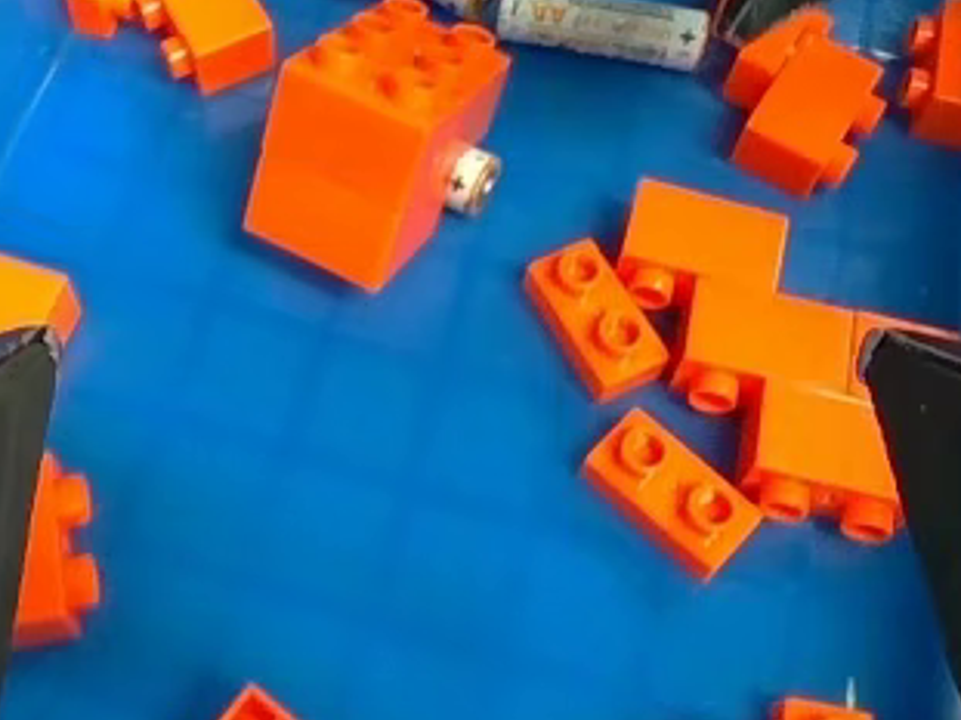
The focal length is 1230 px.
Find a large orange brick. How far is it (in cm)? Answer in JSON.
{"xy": [372, 131], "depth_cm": 20.3}
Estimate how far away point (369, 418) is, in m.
0.221
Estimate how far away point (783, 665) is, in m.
0.200
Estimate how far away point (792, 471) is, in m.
0.203
